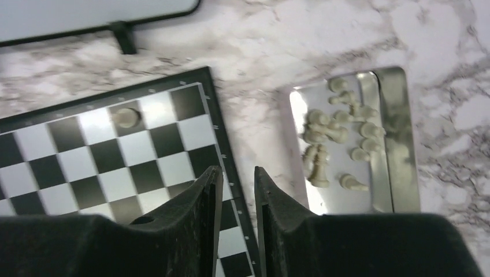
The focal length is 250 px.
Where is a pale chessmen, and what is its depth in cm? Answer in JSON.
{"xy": [349, 183], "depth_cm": 28.4}
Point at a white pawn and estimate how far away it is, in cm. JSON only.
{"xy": [359, 155], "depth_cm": 28.5}
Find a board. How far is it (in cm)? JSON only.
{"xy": [84, 165], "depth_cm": 25.6}
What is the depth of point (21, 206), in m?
0.26
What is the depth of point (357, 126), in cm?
28.6
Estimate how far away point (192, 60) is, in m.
0.27
